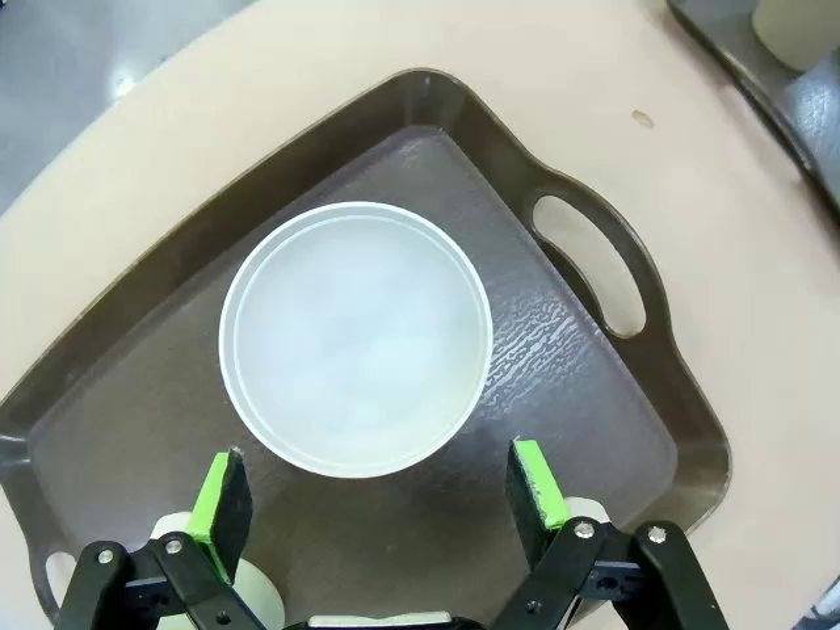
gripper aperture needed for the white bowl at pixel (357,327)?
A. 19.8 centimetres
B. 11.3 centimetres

B. 11.3 centimetres

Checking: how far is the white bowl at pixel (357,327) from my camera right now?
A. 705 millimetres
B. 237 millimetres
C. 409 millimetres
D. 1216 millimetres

B. 237 millimetres

